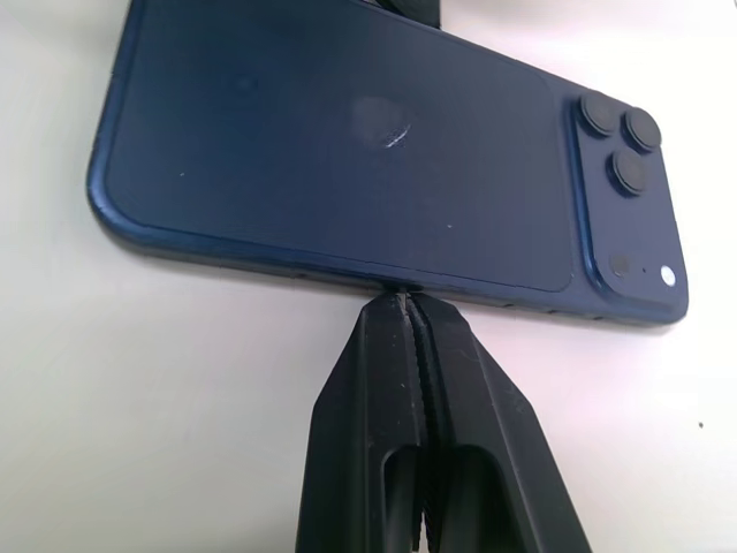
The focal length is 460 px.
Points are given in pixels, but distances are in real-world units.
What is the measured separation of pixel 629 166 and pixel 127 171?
0.141 meters

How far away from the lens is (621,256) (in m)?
0.131

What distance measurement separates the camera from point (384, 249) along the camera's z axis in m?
0.098

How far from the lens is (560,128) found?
132mm

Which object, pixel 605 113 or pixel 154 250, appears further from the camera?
pixel 605 113

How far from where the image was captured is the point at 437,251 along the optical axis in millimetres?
103

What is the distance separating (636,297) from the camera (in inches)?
5.07

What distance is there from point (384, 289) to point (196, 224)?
0.042m

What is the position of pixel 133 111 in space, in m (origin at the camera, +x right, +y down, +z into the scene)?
(-0.045, -0.032, 0.088)

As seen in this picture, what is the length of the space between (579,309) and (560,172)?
3.8cm

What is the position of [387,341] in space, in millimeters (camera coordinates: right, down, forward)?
(4, 10, 72)

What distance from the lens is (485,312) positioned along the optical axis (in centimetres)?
11.6

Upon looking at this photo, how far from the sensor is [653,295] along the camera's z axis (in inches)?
5.21

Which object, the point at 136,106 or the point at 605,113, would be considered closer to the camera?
the point at 136,106

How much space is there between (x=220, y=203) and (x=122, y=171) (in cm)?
1.9

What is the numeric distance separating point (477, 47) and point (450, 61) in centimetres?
1.3

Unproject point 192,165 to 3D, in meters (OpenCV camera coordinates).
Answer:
(-0.033, -0.021, 0.089)

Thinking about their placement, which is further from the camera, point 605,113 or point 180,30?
point 605,113

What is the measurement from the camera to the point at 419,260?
0.100 meters

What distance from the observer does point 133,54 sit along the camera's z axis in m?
0.091

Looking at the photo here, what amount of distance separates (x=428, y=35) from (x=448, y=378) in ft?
0.321
